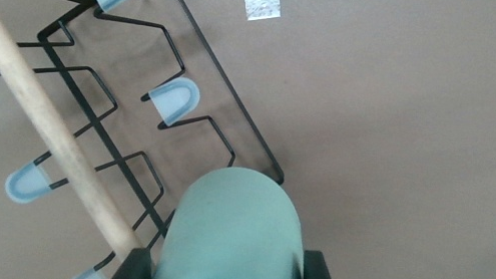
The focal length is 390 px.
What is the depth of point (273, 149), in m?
0.362
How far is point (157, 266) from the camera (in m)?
0.143
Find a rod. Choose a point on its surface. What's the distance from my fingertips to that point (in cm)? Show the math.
Where the fingertips would meet: at (229, 268), depth ≈ 16.4 cm
Rod: at (33, 95), depth ≈ 18.8 cm
Ahead = object depth - fingertip depth = 18.8 - 16.4 = 2.4 cm
Right of the fingertips ≈ -9.7 cm
Down from the fingertips ≈ -7.5 cm
Distance = sqrt(ahead^2 + right^2 + down^2) = sqrt(2.4^2 + (-9.7)^2 + (-7.5)^2) = 12.5 cm
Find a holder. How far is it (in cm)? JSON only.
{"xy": [220, 69], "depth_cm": 35.1}
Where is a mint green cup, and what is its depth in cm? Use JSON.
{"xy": [227, 257], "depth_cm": 13.0}
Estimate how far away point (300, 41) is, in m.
0.342
